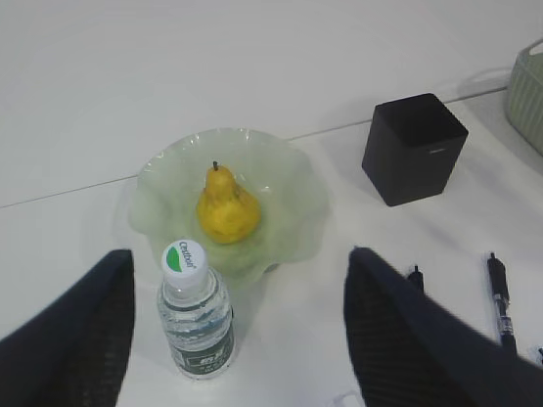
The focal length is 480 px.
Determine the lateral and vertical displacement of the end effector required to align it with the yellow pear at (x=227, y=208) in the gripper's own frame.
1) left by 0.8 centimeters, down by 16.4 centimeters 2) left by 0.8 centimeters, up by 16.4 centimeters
1)
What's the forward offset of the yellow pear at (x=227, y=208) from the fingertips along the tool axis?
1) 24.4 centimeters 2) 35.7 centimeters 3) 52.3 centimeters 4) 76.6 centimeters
2)
